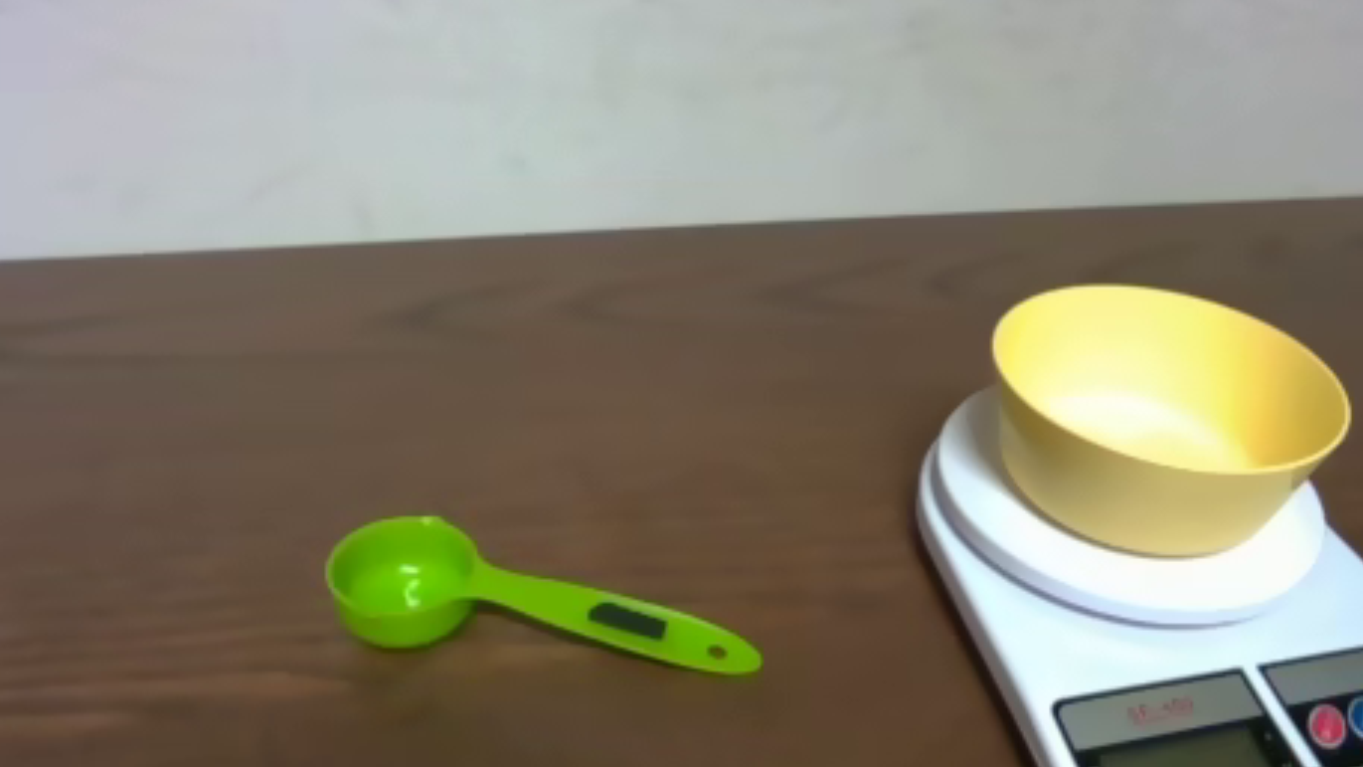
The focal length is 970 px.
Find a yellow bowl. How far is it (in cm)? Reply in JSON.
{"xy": [1173, 404], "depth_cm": 38.1}
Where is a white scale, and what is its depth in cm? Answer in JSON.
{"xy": [1206, 672], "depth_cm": 30.3}
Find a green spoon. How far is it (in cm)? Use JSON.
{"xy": [410, 577], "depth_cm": 32.7}
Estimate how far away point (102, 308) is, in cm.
48.1
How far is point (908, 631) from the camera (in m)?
0.34
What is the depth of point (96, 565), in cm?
33.8
